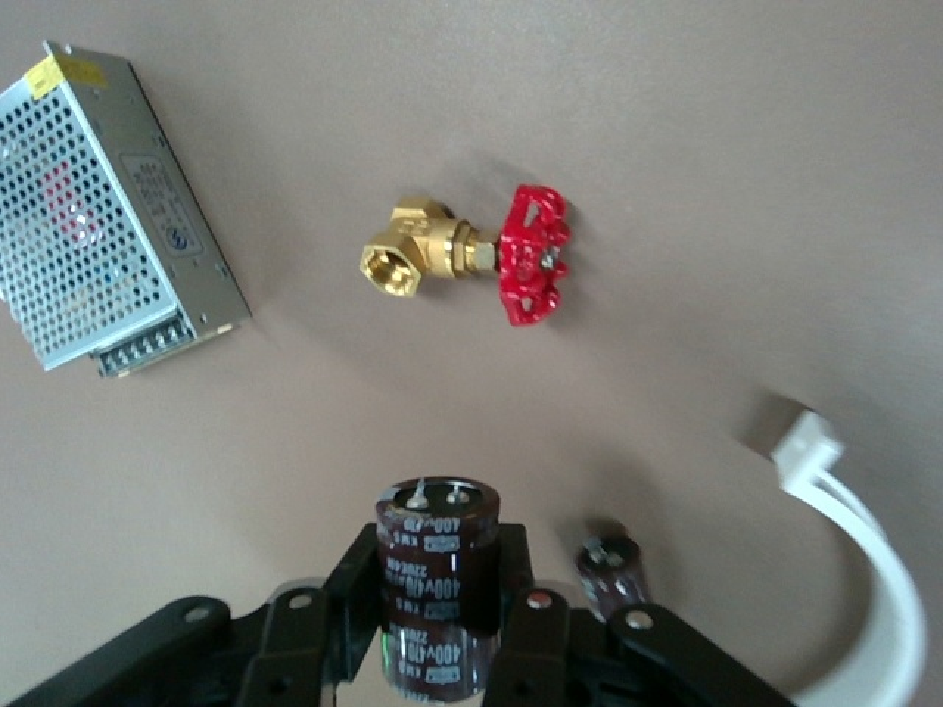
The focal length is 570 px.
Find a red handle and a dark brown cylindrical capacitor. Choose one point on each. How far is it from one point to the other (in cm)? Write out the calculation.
Red handle: pixel (535, 231), depth: about 19.0 cm
Dark brown cylindrical capacitor: pixel (610, 567), depth: about 24.5 cm
Offset in the image plane: about 13.8 cm
Depth offset = 24.5 - 19.0 = 5.5 cm
Distance = sqrt(offset in the image plane^2 + depth offset^2) = sqrt(13.8^2 + 5.5^2) = 14.9 cm
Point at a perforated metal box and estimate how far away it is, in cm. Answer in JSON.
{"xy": [115, 276], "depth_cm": 25.1}
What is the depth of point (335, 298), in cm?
26.6
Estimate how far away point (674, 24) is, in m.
0.197
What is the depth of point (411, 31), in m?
0.221
